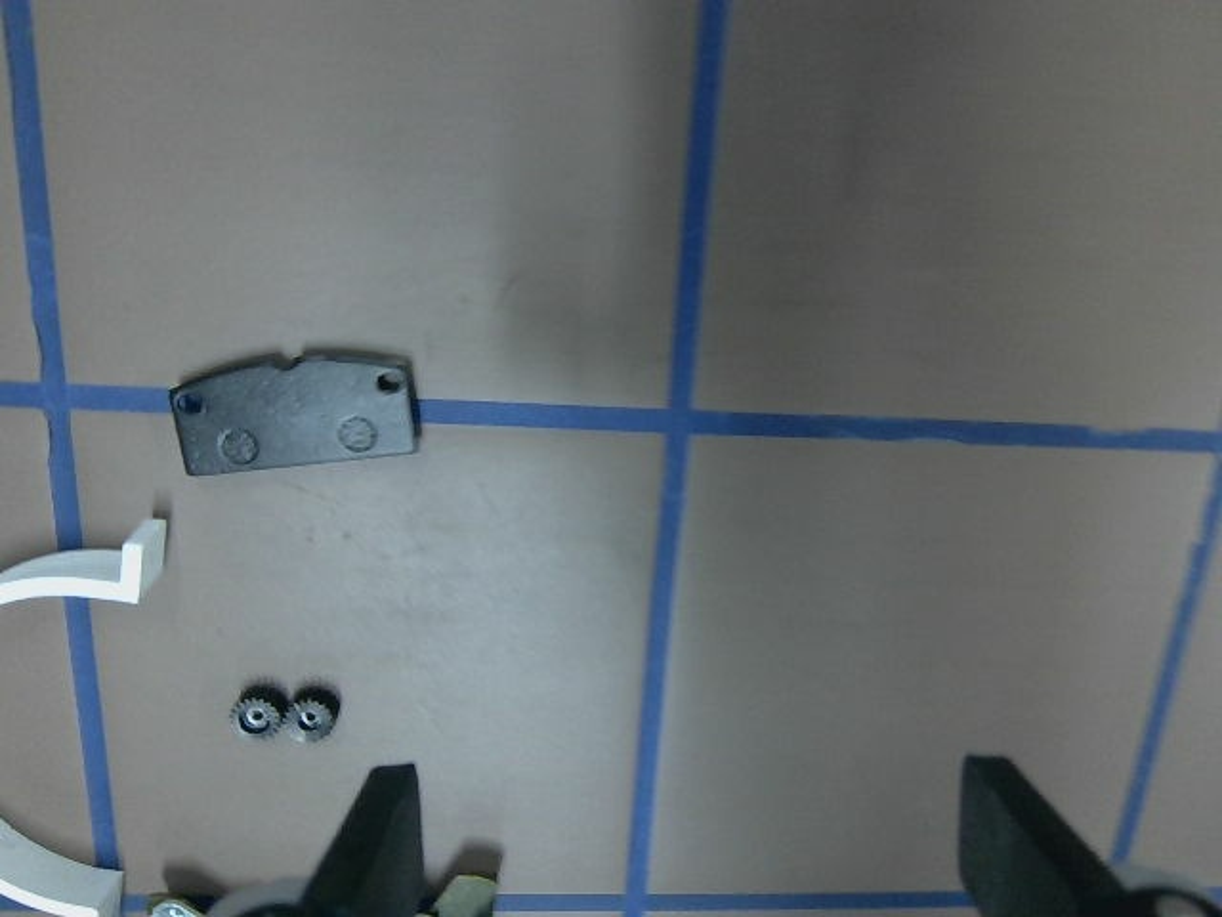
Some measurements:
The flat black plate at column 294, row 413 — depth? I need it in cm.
About 37.7 cm.
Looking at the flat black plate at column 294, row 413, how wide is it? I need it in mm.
About 47 mm.
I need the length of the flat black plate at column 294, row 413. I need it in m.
About 0.100 m.
